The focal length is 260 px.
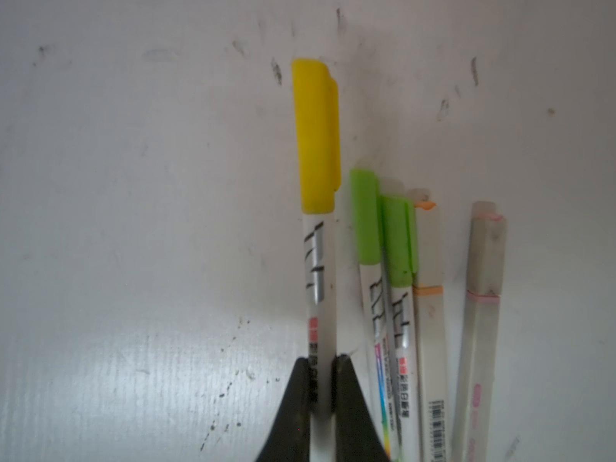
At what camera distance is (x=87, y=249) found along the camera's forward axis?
118mm

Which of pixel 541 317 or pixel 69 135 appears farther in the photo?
pixel 541 317

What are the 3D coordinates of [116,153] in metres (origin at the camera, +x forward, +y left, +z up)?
(0.116, 0.082, 0.032)

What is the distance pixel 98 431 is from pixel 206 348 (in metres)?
0.059

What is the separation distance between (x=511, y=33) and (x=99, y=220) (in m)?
0.213

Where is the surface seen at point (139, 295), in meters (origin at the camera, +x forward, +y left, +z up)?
(0.122, 0.075, -0.027)

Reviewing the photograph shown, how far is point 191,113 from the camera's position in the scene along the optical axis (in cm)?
11.6

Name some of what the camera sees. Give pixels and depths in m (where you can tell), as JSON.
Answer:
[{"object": "slim marker pen", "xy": [320, 287], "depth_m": 0.083}, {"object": "bright yellow plastic cap", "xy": [317, 135], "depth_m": 0.077}, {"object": "pink band", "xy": [484, 298]}]

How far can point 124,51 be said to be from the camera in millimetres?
113

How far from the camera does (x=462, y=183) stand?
0.420 ft

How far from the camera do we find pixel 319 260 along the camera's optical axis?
82 millimetres

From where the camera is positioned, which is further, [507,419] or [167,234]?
[507,419]

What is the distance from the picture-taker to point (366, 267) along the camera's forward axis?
4.82 inches

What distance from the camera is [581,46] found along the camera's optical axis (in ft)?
0.413

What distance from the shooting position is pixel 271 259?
0.125 metres

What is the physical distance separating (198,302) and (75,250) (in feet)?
0.182

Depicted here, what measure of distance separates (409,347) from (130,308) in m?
0.133
